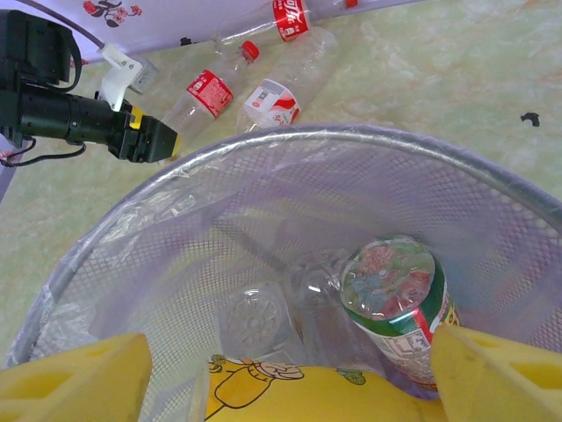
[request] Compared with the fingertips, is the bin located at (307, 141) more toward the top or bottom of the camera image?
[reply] The bin located at (307, 141) is nearer the top of the camera image than the fingertips.
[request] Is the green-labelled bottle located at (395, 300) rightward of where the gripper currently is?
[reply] Yes
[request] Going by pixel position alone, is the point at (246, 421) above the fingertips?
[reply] No.
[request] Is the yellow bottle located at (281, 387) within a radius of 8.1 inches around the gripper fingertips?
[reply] Yes
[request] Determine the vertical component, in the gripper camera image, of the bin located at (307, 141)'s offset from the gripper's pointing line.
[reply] On the wrist cam picture, the bin located at (307, 141) is away from where the fingers aim, vertically, by 1.4 inches up.
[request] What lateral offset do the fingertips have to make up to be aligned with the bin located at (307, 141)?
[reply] Laterally, the bin located at (307, 141) lies away from the gripper tips by 0.4 inches right.
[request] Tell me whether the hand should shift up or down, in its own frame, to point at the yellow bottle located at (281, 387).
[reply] In the gripper frame, pointing straight at the yellow bottle located at (281, 387) requires the gripper to move down.
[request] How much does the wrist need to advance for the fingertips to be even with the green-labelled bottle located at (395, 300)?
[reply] Moving straight along its axis, the tool tip reaches the level of the green-labelled bottle located at (395, 300) after 3.2 inches.
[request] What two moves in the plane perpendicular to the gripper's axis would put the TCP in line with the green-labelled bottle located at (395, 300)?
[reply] The sideways and vertical offset from the gripper's axis to the green-labelled bottle located at (395, 300) is 2.4 inches right and 2.0 inches down.
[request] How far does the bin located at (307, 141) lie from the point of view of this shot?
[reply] The distance from the camera to the bin located at (307, 141) is 6.1 inches.
